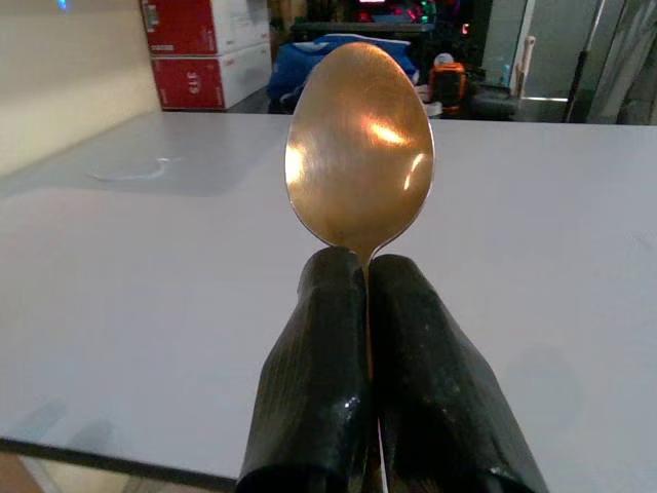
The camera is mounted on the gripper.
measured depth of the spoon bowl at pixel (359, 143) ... 0.12 m.
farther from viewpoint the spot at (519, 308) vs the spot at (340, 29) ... The spot at (340, 29).
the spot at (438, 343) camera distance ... 0.06 m.
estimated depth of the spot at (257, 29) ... 0.97 m.
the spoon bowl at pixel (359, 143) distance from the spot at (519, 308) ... 0.22 m.
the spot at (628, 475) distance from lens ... 0.19 m.
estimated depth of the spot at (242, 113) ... 0.86 m.
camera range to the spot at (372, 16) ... 1.26 m.
